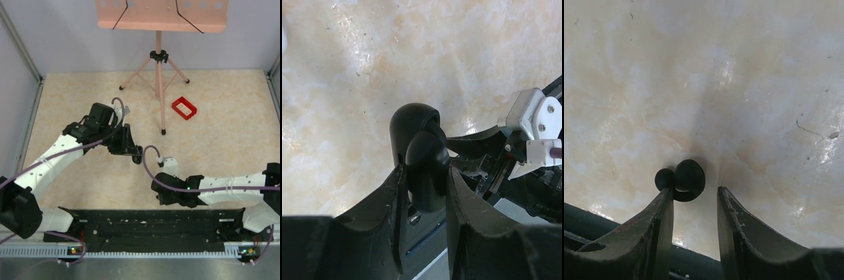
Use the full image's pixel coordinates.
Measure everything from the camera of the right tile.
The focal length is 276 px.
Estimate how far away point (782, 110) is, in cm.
13.4
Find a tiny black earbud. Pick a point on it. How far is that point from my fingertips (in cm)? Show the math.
Where the fingertips would meet: at (695, 192), depth ≈ 14.9 cm
Tiny black earbud: at (682, 179), depth ≈ 14.9 cm
Forward = object depth - fingertip depth = 14.9 - 14.9 = 0.0 cm
Right of the fingertips ≈ -0.7 cm
Down from the fingertips ≈ -0.7 cm
Distance = sqrt(forward^2 + right^2 + down^2) = sqrt(0.0^2 + (-0.7)^2 + (-0.7)^2) = 1.0 cm
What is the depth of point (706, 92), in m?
0.138
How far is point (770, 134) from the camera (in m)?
0.139
